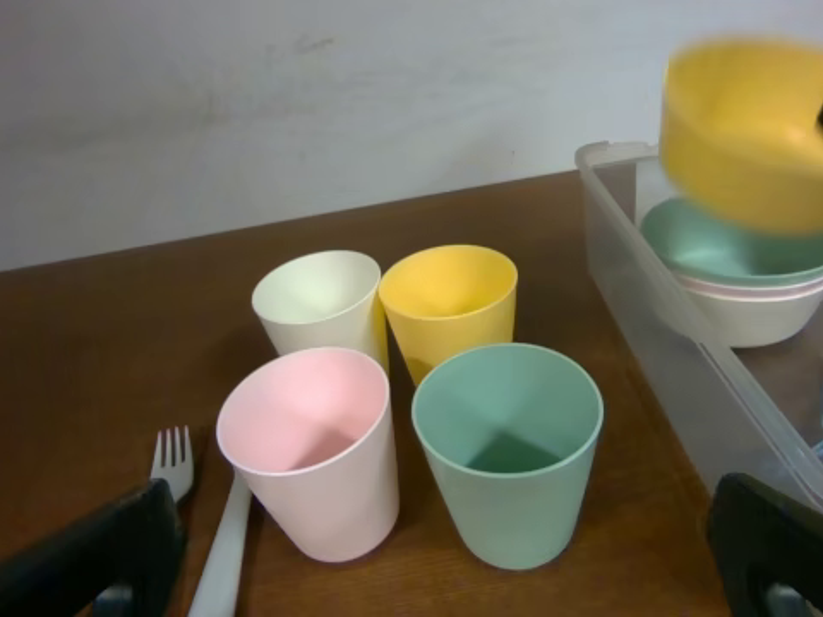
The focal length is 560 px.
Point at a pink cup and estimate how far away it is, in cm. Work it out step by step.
Pixel: (306, 443)
Edges: (297, 351), (317, 560)
Span in the image = √((317 − 297)² + (560 − 351)²) = 210 px
Physical span ≈ 9.8 cm
Distance = focal length × physical span ÷ span in the image = 560 × 9.8 ÷ 210 = 26.1 cm
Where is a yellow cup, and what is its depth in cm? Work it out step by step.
Pixel: (451, 283)
Edges: (391, 328), (516, 277)
Span in the image = √((516 − 391)² + (328 − 277)²) = 135 px
Physical span ≈ 7.5 cm
Distance = focal length × physical span ÷ span in the image = 560 × 7.5 ÷ 135 = 31.1 cm
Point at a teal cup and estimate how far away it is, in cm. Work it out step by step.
Pixel: (508, 400)
Edges: (482, 347), (562, 551)
Span in the image = √((562 − 482)² + (551 − 347)²) = 219 px
Physical span ≈ 9.9 cm
Distance = focal length × physical span ÷ span in the image = 560 × 9.9 ÷ 219 = 25.3 cm
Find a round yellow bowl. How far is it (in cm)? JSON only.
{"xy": [786, 179], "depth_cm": 24.3}
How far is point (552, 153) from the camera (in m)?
0.614
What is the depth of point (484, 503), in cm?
21.4
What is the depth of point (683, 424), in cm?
29.3
